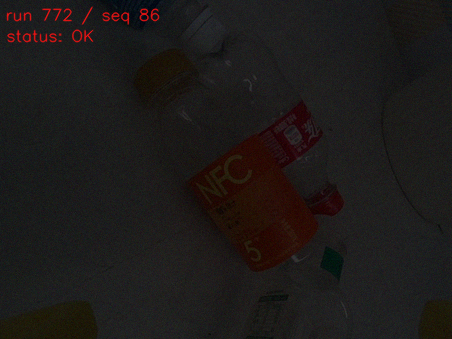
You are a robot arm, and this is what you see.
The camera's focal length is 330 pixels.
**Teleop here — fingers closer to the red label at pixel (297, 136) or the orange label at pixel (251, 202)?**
It would be the orange label.

